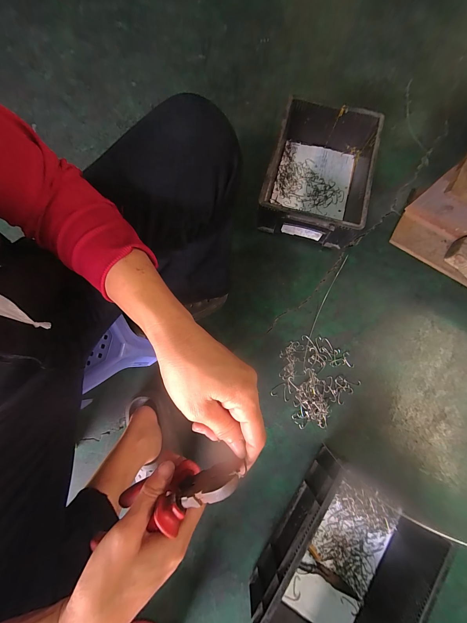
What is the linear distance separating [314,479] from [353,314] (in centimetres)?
40.7

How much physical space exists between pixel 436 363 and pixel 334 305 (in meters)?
0.291

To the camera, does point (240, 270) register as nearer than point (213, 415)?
No

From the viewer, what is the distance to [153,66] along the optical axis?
78.2 centimetres

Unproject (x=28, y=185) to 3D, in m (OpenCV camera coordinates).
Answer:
(-0.168, -0.103, 0.196)

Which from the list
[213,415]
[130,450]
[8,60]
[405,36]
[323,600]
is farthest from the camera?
[405,36]

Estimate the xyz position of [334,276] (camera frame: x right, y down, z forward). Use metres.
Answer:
(0.275, -0.095, 0.645)

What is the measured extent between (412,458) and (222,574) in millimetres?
499

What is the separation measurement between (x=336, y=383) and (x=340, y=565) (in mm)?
380

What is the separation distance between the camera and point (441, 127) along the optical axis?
0.745m

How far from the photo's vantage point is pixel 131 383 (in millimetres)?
581

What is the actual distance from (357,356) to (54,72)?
119.0 cm

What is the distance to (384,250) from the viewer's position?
26.44 inches

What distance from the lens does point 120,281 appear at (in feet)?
0.644

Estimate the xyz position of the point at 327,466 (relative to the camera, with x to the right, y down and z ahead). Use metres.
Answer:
(0.213, 0.351, 0.539)

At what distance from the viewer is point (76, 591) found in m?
0.163

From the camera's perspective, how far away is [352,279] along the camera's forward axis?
2.134 ft

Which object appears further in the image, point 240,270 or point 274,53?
point 274,53

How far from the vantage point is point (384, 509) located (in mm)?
525

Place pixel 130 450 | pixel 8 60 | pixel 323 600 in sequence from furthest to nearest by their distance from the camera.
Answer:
1. pixel 8 60
2. pixel 323 600
3. pixel 130 450

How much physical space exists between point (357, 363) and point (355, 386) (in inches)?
2.25

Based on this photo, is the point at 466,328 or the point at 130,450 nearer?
the point at 130,450

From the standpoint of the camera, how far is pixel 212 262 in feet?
1.349
